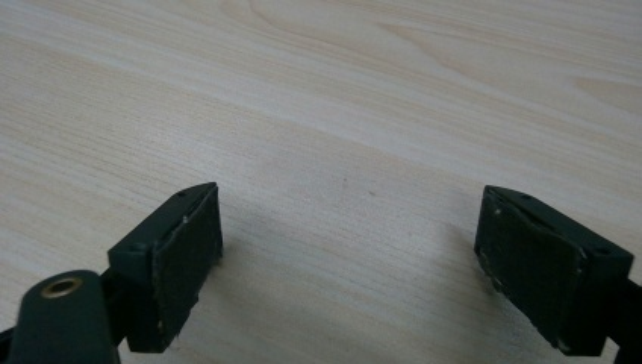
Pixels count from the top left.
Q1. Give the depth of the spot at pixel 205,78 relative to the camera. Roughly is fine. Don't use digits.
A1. fourteen centimetres

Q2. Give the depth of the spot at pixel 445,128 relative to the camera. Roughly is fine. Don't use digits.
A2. thirteen centimetres

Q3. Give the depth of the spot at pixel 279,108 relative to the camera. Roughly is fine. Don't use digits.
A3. fourteen centimetres

